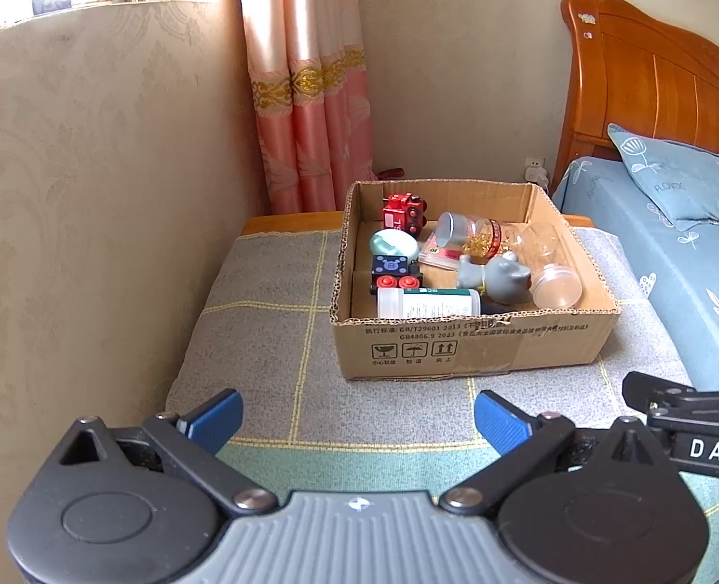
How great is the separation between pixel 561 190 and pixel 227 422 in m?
1.292

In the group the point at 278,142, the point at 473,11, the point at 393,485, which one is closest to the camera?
the point at 393,485

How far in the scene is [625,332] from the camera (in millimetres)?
332

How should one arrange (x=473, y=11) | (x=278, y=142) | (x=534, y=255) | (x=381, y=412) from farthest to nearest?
(x=473, y=11) > (x=278, y=142) > (x=534, y=255) > (x=381, y=412)

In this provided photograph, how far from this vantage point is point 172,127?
1.159 ft

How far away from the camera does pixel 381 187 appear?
1.475 ft

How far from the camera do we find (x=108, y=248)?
0.261 metres

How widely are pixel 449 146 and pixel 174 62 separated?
1090mm

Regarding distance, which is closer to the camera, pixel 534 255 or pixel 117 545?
pixel 117 545

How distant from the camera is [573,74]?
88.0 centimetres

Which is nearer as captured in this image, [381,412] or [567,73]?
[381,412]

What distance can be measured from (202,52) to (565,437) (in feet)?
1.859

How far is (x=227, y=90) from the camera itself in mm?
487

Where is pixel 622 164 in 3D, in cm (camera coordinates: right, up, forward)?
(93.1, 46.7, 96.6)

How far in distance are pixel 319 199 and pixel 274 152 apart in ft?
0.412

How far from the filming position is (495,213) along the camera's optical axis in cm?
46.9

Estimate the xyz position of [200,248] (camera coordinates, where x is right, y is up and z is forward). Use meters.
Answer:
(-0.210, 0.060, 0.442)

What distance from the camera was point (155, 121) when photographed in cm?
31.8

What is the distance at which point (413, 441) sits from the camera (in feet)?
0.895

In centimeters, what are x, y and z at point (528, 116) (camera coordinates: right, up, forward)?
(62.7, 65.9, 111.9)

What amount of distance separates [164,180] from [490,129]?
1.181 metres

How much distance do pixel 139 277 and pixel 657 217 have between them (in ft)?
3.755

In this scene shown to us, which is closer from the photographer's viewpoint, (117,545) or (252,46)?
(117,545)
